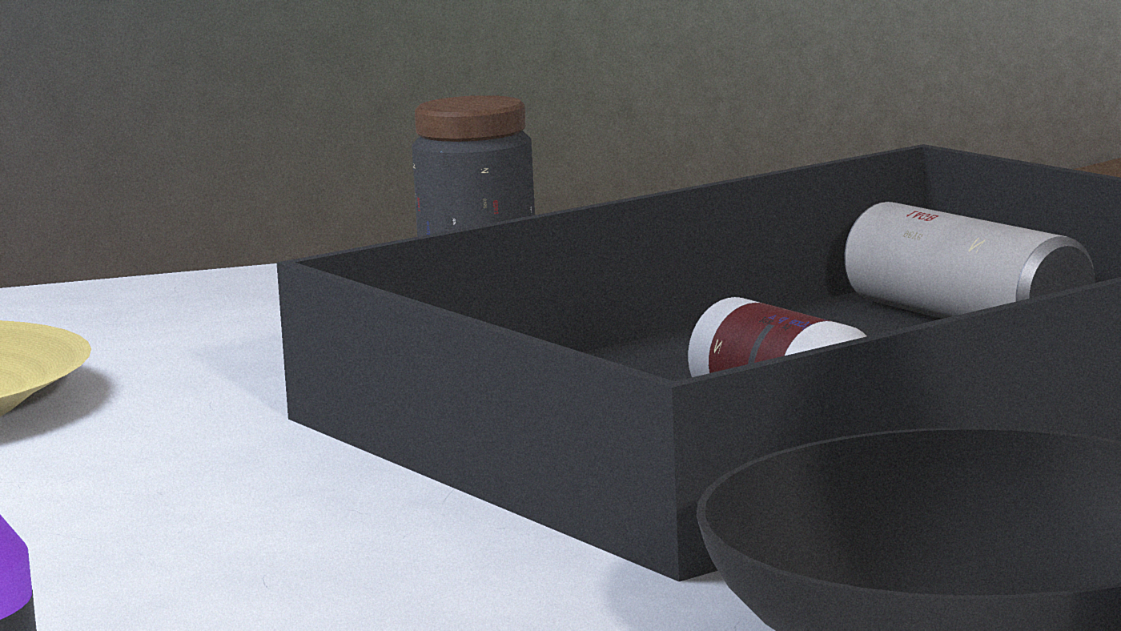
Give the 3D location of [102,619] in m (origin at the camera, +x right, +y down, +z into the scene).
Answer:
(-0.168, 0.112, 0.941)

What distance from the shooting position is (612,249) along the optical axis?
4.189ft

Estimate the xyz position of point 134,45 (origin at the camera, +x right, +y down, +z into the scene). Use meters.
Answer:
(-0.655, -0.416, 3.936)

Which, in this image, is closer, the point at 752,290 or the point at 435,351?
the point at 435,351

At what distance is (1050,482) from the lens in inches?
36.93

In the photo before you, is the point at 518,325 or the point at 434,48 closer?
the point at 518,325

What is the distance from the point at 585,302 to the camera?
1.273 m

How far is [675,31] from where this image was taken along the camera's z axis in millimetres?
4672

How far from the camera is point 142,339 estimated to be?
4.451 feet

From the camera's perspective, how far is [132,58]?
3.937m

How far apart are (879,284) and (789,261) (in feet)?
0.180

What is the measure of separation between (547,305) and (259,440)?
17.5 cm

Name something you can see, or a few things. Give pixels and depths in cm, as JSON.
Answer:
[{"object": "can", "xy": [956, 261], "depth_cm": 126.4}]

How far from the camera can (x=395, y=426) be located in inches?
43.67

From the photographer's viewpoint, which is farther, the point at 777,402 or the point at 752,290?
the point at 752,290

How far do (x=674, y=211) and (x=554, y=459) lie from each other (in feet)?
1.027

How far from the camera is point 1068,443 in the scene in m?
0.936

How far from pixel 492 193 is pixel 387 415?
216 mm
